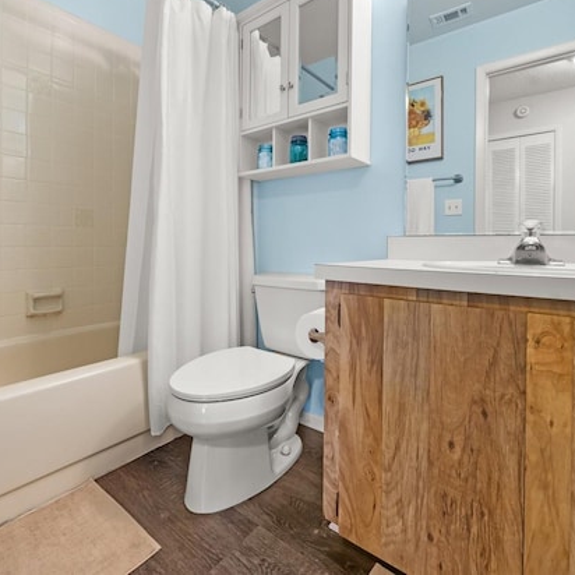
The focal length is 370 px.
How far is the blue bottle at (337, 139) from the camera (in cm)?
148.9
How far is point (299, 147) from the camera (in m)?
1.65
